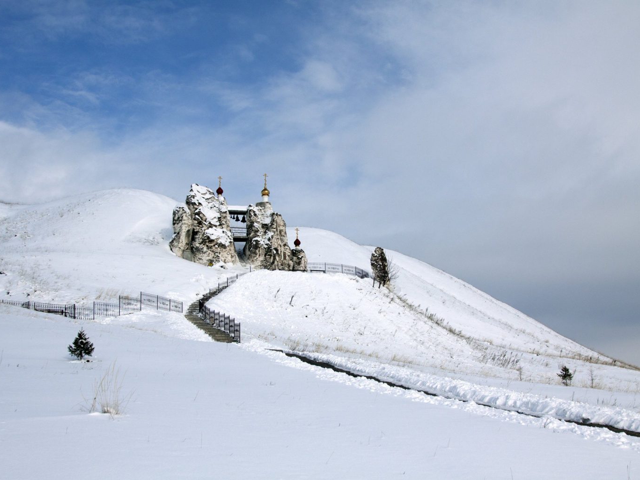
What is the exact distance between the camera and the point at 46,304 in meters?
35.0

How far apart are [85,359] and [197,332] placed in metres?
13.5

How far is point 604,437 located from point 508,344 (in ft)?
116

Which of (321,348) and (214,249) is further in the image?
(214,249)

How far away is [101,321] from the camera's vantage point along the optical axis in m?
30.4

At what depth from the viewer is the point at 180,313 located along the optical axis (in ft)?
115

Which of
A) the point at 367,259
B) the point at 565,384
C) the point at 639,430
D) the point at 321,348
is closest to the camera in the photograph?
the point at 639,430

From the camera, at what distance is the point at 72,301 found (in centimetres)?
3680

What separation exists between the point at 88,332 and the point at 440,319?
31.6 metres

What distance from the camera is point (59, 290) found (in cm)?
3874

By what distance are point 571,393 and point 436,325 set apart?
26.1m

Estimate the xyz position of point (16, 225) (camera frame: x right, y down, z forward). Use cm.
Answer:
(-4137, -204, 6629)

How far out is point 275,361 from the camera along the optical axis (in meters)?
18.0

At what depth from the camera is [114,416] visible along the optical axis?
23.2 feet

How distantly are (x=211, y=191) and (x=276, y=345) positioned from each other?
113 feet

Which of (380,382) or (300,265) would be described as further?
(300,265)

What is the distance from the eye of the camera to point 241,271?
166 feet

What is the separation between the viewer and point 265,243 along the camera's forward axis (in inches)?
2113

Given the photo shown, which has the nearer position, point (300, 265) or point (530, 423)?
point (530, 423)

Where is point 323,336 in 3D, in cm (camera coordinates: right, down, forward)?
(22, 672, 3401)

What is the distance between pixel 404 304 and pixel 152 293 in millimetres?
21542

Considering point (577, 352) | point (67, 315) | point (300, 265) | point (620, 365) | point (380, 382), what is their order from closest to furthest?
point (380, 382) < point (67, 315) < point (620, 365) < point (577, 352) < point (300, 265)

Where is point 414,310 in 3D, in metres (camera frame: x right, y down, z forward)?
(8.28, 6.20, 43.14)
